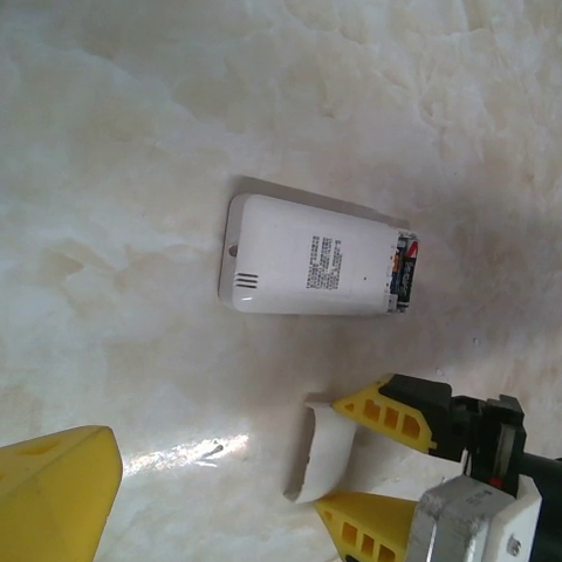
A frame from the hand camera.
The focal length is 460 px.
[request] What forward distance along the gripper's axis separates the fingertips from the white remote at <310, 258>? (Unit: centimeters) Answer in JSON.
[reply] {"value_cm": 14}
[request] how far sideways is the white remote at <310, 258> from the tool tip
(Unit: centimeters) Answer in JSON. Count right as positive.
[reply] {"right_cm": -2}
